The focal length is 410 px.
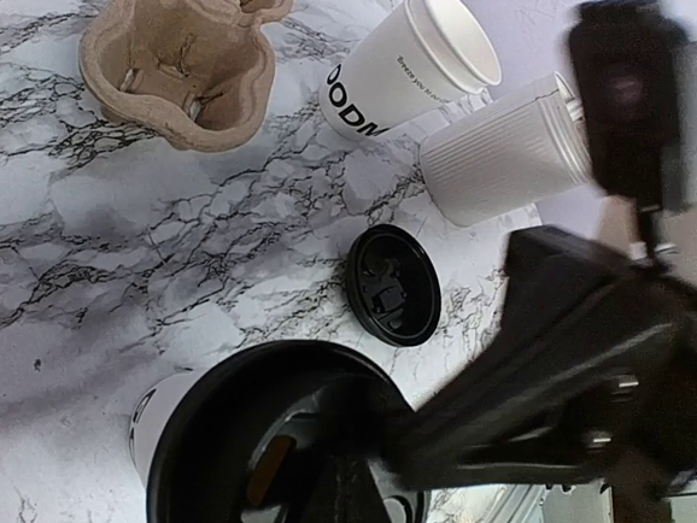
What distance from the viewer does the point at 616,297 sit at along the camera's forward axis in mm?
99

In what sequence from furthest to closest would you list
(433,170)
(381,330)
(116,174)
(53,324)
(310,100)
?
(433,170) → (310,100) → (381,330) → (116,174) → (53,324)

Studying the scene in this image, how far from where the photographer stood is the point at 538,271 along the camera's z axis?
12.5 cm

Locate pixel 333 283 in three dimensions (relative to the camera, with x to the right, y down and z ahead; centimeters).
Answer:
(-1.0, 1.5, 27.2)

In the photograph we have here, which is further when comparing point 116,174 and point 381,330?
point 381,330

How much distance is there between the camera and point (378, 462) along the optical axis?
10.5cm

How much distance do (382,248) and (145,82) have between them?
0.201m

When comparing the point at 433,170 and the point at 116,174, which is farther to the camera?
the point at 433,170

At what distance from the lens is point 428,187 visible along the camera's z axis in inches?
15.17

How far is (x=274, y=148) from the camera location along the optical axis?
26.8cm

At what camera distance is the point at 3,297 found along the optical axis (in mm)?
136

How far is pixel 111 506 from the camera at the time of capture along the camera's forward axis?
0.143m

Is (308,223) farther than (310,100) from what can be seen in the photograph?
No

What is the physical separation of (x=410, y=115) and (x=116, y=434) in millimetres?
277

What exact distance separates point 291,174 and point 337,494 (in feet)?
0.749

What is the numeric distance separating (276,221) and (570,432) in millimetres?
203

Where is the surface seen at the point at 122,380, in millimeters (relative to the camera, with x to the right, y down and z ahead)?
(-107, 56, 167)

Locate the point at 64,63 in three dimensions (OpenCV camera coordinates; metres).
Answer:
(-0.162, -0.114, 0.175)

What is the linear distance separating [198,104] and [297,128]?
8.2cm

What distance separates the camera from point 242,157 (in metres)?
0.248

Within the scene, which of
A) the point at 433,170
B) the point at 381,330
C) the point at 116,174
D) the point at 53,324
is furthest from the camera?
the point at 433,170

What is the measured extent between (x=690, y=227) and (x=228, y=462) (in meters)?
0.142

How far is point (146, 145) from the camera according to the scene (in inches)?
8.03
